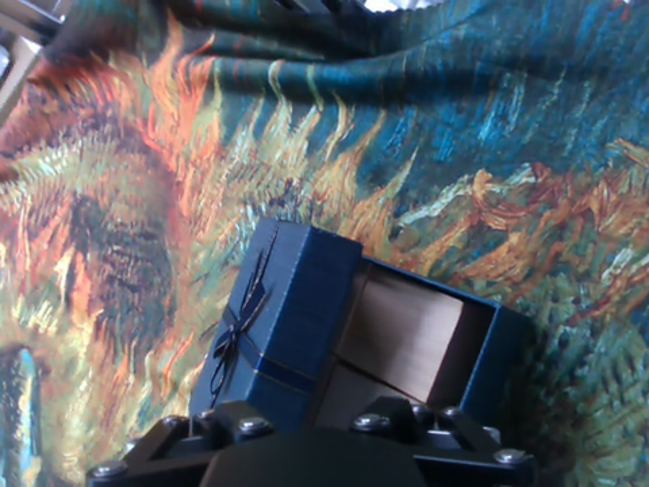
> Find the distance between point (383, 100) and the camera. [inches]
17.2 in.
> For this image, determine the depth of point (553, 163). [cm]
Around 38.1 cm.
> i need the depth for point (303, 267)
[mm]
312 mm from the camera.
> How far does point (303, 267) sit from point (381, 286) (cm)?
Looks like 6.5 cm.
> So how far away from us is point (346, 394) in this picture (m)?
About 0.355 m from the camera.
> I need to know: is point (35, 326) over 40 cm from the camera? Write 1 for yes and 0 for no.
1
